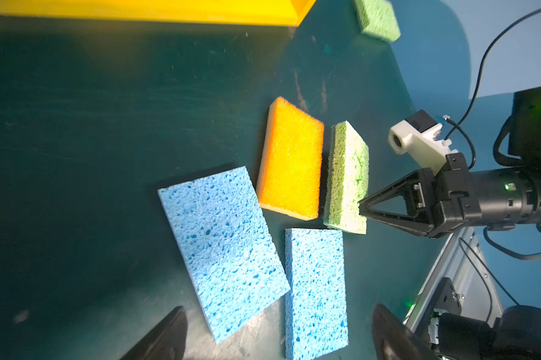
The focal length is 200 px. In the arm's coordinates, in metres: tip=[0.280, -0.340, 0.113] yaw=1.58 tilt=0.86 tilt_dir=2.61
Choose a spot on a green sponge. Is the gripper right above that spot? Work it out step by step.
Green sponge: at (348, 152)
Going straight down, the gripper lands at: (220, 287)
Error right in the picture ~ 0.145 m
Error up in the picture ~ 0.136 m
Picture right, in the arm's axes = (cos(yaw), sin(yaw)) = (cos(1.58), sin(1.58)) = (-0.009, 1.000)
Picture up, in the arm's axes = (-sin(yaw), cos(yaw)) = (-1.000, -0.009)
Move = error right * picture right + error up * picture up = 0.145 * (-0.009, 1.000) + 0.136 * (-1.000, -0.009) = (-0.137, 0.144) m
New position = tip + move = (0.280, -0.340) + (-0.137, 0.144) = (0.143, -0.196) m
Length of the move = sqrt((-0.137)**2 + 0.144**2) = 0.199 m
Lined up (within 0.02 m)? 0.199 >= 0.02, so no
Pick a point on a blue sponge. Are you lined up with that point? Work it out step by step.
Blue sponge: at (212, 209)
Going straight down, the gripper lands at: (220, 287)
Error right in the picture ~ -0.010 m
Error up in the picture ~ 0.058 m
Picture right, in the arm's axes = (cos(yaw), sin(yaw)) = (cos(1.58), sin(1.58)) = (-0.009, 1.000)
Picture up, in the arm's axes = (-sin(yaw), cos(yaw)) = (-1.000, -0.009)
Move = error right * picture right + error up * picture up = -0.010 * (-0.009, 1.000) + 0.058 * (-1.000, -0.009) = (-0.058, -0.011) m
New position = tip + move = (0.280, -0.340) + (-0.058, -0.011) = (0.222, -0.351) m
Length of the move = sqrt((-0.058)**2 + (-0.011)**2) = 0.059 m
Lined up (within 0.02 m)? 0.059 >= 0.02, so no
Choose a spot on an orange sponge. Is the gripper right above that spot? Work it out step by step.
Orange sponge: at (287, 185)
Going straight down, the gripper lands at: (220, 287)
Error right in the picture ~ 0.063 m
Error up in the picture ~ 0.087 m
Picture right, in the arm's axes = (cos(yaw), sin(yaw)) = (cos(1.58), sin(1.58)) = (-0.009, 1.000)
Picture up, in the arm's axes = (-sin(yaw), cos(yaw)) = (-1.000, -0.009)
Move = error right * picture right + error up * picture up = 0.063 * (-0.009, 1.000) + 0.087 * (-1.000, -0.009) = (-0.088, 0.062) m
New position = tip + move = (0.280, -0.340) + (-0.088, 0.062) = (0.192, -0.278) m
Length of the move = sqrt((-0.088)**2 + 0.062**2) = 0.108 m
Lined up (within 0.02 m)? 0.108 >= 0.02, so no
